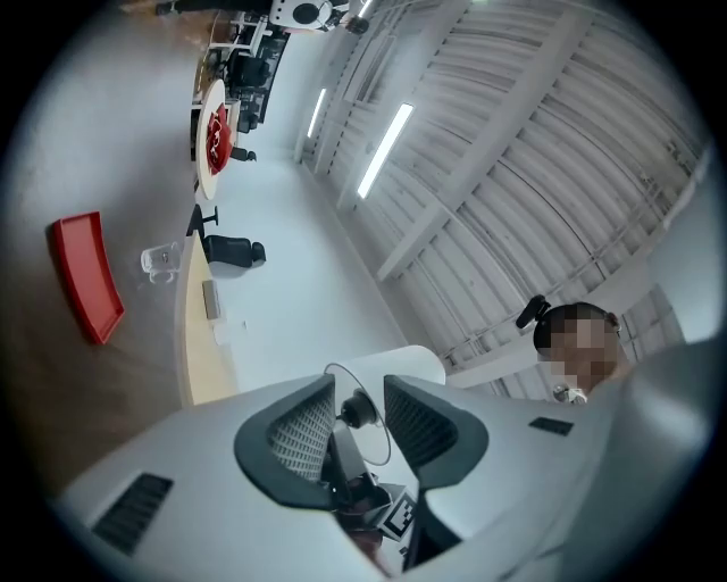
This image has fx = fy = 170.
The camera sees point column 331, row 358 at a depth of 1.8 metres.
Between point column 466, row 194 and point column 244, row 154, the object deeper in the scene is point column 244, row 154.
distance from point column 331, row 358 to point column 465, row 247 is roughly 2.0 metres
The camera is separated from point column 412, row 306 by 2.6 metres.
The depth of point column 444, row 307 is 2.2 metres.
